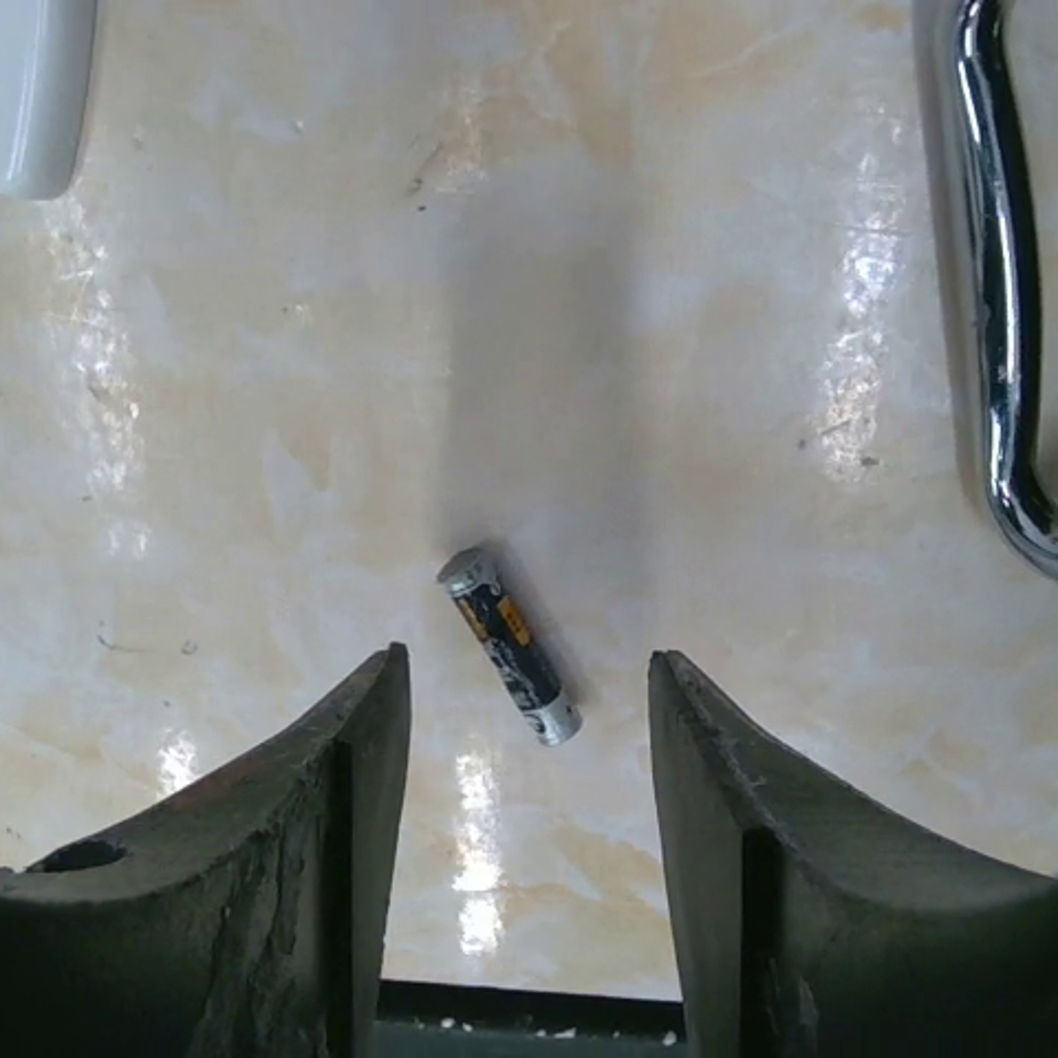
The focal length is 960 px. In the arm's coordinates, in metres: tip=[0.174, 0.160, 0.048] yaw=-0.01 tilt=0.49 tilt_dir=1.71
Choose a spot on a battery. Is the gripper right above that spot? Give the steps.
Battery: at (472, 574)
Going straight down, the gripper lands at: (547, 567)
Error right in the picture ~ -0.014 m
Error up in the picture ~ 0.001 m
Picture right, in the arm's axes = (cos(yaw), sin(yaw)) = (cos(-0.01), sin(-0.01)) = (1.000, -0.010)
Picture up, in the arm's axes = (-sin(yaw), cos(yaw)) = (0.010, 1.000)
Move = error right * picture right + error up * picture up = -0.014 * (1.000, -0.010) + 0.001 * (0.010, 1.000) = (-0.014, 0.001) m
Goal = tip + move = (0.174, 0.160) + (-0.014, 0.001) = (0.160, 0.161) m
Length of the move = sqrt((-0.014)**2 + 0.001**2) = 0.014 m
Lined up (within 0.02 m)? 0.014 < 0.02, so yes
